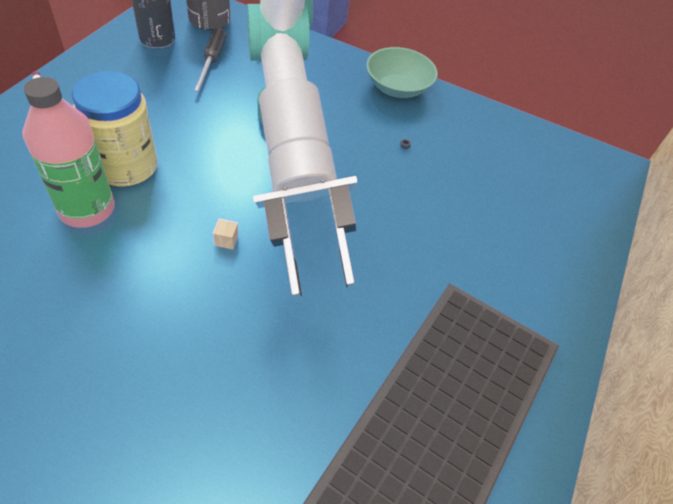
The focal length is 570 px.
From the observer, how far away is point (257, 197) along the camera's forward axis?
1.668 feet

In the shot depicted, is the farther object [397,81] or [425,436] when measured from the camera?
[397,81]

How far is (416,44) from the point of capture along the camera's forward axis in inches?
89.69

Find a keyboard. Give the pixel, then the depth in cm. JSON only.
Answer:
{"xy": [442, 412], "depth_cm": 53.6}

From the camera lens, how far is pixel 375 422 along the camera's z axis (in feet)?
1.716

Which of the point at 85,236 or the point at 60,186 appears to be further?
the point at 85,236

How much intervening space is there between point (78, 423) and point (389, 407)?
0.919ft

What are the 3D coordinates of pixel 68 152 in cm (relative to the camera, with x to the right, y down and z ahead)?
(-26.1, -9.7, 55.8)

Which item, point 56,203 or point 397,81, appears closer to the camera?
point 56,203

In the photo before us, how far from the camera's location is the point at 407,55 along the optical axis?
0.861 metres

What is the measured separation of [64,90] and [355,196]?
16.72 inches

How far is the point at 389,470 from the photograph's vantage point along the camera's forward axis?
19.73 inches

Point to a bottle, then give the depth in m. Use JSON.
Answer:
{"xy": [66, 155], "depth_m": 0.559}

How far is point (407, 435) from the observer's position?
0.522m

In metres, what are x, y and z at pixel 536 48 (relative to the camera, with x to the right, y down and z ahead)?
(0.819, -0.836, 2.350)

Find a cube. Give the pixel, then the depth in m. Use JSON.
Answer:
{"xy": [225, 233], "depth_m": 0.629}

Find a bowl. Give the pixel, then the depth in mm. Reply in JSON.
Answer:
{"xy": [401, 71], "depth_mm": 867}

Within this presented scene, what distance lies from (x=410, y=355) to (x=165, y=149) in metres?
0.404

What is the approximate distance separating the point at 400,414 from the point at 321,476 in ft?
0.299

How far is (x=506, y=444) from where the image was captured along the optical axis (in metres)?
0.526

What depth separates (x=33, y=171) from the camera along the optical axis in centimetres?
68.4
